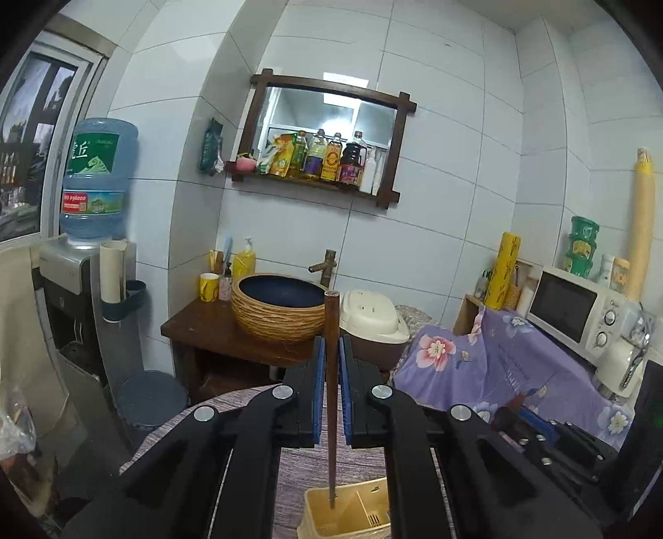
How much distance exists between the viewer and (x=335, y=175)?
0.976 m

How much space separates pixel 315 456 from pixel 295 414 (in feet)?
1.511

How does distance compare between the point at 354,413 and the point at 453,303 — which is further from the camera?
the point at 453,303

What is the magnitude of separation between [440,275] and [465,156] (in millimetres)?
629

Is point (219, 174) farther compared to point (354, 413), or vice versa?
point (219, 174)

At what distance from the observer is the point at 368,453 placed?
43.7 centimetres

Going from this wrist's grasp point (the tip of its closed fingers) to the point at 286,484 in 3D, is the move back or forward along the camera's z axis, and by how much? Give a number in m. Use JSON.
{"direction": "forward", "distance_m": 0.203}

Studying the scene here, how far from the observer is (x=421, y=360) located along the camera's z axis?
0.773 metres

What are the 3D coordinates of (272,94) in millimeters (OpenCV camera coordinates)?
(-285, -870, 948)

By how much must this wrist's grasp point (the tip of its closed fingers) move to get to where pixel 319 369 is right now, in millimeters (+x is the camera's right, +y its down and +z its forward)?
(-5, 0, -38)

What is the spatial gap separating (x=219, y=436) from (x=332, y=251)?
101.4 cm

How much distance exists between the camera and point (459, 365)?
75.9 centimetres

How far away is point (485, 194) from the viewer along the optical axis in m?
1.087

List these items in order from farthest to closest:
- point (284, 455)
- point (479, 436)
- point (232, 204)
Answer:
point (232, 204)
point (284, 455)
point (479, 436)

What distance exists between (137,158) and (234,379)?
0.917 metres

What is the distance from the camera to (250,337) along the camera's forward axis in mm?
812

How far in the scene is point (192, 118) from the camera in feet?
2.007

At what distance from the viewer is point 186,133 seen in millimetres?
620

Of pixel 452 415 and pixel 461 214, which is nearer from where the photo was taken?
pixel 452 415

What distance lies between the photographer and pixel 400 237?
3.733 ft

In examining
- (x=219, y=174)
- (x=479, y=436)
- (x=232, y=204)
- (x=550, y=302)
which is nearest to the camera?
(x=479, y=436)

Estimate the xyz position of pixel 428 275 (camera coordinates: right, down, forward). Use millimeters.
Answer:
(470, -16, 1186)

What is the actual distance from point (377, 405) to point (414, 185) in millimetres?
1164

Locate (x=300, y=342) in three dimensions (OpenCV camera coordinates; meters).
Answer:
(-0.109, 0.218, 0.841)

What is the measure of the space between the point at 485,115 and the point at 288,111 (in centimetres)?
103.5

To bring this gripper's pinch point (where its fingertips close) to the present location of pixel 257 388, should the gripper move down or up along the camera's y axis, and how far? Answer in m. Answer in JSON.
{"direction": "down", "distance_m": 0.241}

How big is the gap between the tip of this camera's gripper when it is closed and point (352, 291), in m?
0.786
